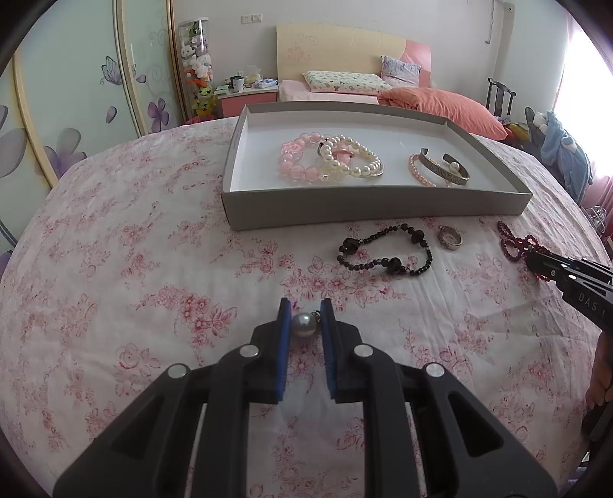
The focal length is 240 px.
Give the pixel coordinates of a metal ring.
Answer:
(450, 238)

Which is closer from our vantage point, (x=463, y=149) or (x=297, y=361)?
(x=297, y=361)

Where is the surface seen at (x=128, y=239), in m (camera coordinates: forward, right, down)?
(0.157, -0.150, -0.009)

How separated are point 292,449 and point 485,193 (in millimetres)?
233

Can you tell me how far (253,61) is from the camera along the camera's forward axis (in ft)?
4.890

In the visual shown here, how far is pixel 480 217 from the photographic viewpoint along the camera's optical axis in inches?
7.31

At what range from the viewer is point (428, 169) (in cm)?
23.0

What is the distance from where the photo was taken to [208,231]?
0.539 ft

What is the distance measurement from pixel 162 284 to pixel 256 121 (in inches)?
9.57

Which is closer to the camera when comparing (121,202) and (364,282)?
(364,282)

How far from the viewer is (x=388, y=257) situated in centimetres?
15.3

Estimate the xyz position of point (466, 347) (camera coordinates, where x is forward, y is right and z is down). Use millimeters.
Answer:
(111, 99, 60)

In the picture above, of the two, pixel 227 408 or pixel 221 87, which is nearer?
pixel 227 408

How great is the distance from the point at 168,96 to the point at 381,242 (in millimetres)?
2015

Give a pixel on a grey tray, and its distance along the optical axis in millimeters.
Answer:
(376,215), 169 millimeters

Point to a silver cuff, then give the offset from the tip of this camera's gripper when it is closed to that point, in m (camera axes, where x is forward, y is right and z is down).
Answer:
(444, 171), offset (0.074, 0.145, -0.117)

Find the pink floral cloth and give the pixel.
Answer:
(134, 287)

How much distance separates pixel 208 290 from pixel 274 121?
0.246m

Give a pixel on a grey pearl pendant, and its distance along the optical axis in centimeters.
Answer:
(305, 325), 11.6 centimeters

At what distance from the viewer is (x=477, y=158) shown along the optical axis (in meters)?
0.255

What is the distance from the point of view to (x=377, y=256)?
15.4 centimetres

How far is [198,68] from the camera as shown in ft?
4.227

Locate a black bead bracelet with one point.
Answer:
[383,251]
